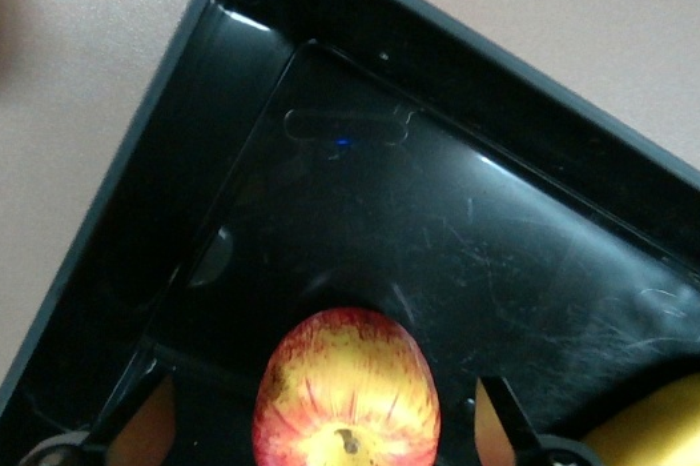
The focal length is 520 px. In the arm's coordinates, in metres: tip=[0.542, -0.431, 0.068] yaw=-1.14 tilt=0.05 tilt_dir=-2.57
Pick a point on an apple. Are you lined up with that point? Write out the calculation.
Apple: pixel (346, 429)
Spot straight below the gripper: (324, 404)
Gap right in the image ≈ 0.007 m
Gap up in the image ≈ -0.006 m
Image right, in the arm's axes = (cos(yaw), sin(yaw)) = (cos(-1.14), sin(-1.14)) = (0.418, -0.909)
Image up, in the arm's axes = (-sin(yaw), cos(yaw)) = (0.909, 0.418)
Move = gap right * image right + gap up * image up = 0.007 * (0.418, -0.909) + (-0.006) * (0.909, 0.418) = (-0.003, -0.009) m
Goal = tip + move = (0.542, -0.431) + (-0.003, -0.009) = (0.539, -0.440) m
Distance to move = sqrt((-0.003)^2 + (-0.009)^2) = 0.009 m
Lined up (within 0.02 m)? 0.009 < 0.02, so yes
